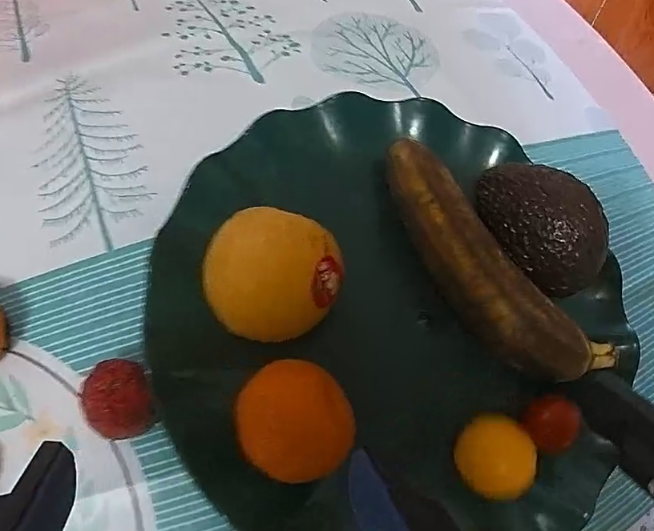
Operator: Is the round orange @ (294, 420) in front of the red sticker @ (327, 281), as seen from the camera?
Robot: yes
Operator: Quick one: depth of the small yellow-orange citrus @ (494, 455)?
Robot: 18 cm
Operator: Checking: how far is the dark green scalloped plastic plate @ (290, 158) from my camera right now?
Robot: 25 cm
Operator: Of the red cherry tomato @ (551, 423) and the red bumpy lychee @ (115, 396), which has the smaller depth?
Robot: the red bumpy lychee
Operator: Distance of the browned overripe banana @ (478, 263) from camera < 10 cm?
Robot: no
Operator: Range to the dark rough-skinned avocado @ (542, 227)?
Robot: 21 cm
